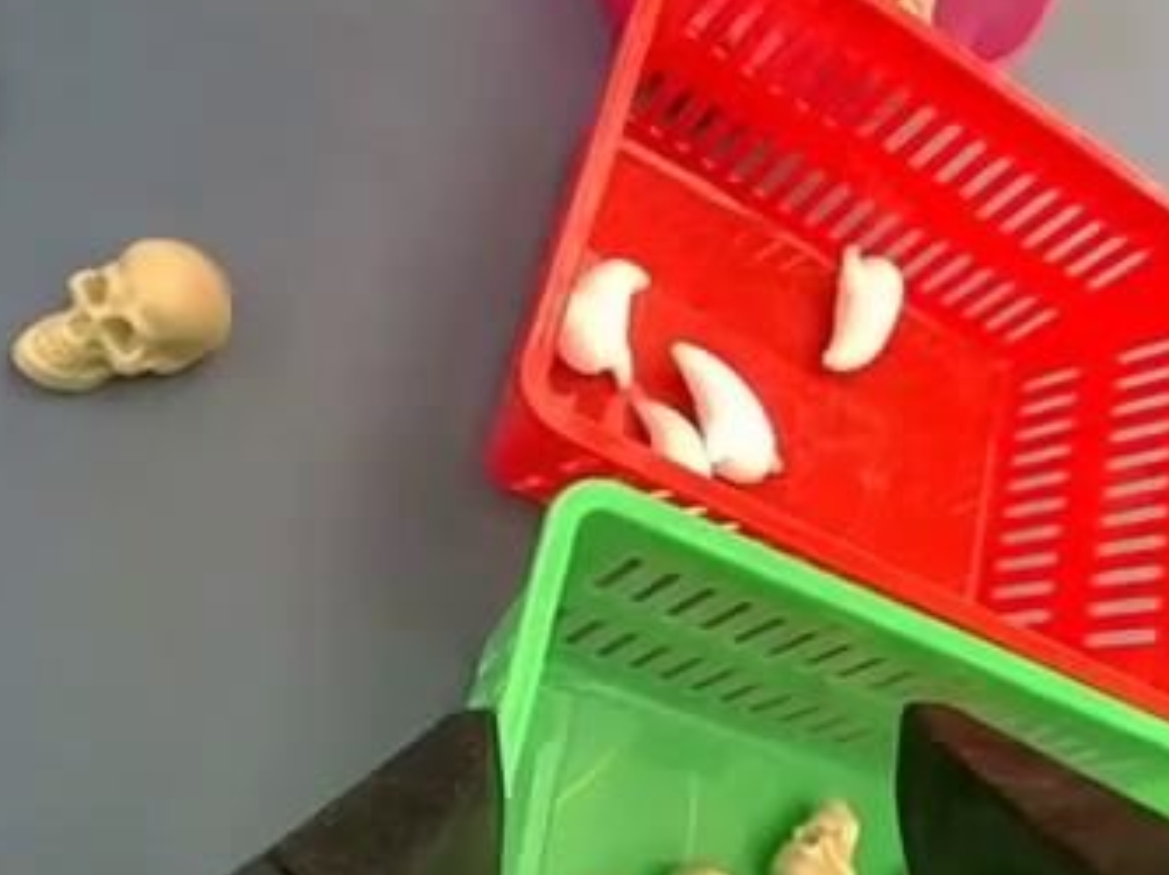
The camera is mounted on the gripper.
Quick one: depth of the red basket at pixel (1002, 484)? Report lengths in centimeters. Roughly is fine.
27cm

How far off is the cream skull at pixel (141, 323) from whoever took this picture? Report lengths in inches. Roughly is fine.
7in

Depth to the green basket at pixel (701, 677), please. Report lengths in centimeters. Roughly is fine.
21cm

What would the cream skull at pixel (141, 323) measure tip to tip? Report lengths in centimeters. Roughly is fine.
4cm

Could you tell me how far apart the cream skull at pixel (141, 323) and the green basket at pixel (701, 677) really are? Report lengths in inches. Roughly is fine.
4in

